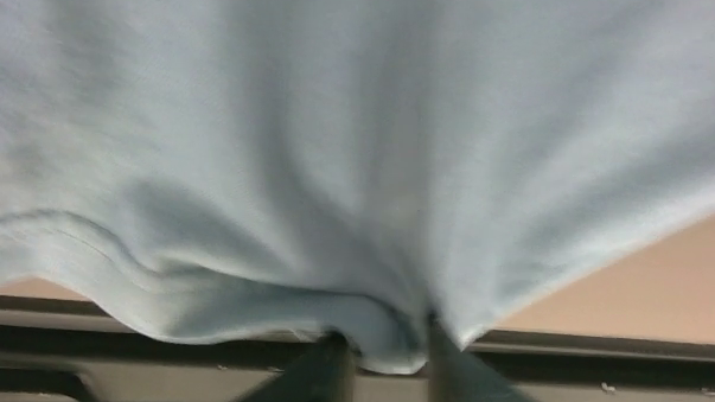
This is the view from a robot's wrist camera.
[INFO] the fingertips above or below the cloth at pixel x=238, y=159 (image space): below
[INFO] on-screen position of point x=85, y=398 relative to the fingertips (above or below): below
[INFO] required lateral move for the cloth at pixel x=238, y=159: left
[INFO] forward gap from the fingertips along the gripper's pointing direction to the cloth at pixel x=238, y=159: 0.8cm
